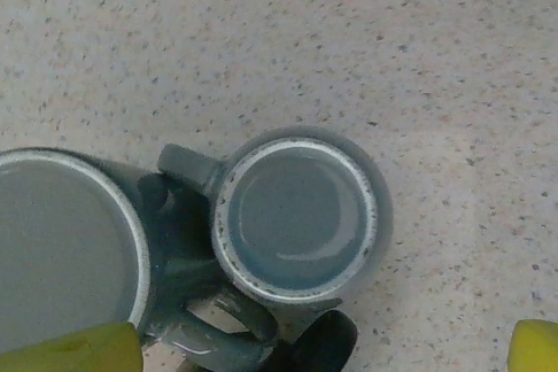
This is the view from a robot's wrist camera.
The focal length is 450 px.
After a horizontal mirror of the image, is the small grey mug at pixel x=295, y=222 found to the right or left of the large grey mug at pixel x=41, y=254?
left

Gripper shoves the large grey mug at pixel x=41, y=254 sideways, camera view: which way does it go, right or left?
left

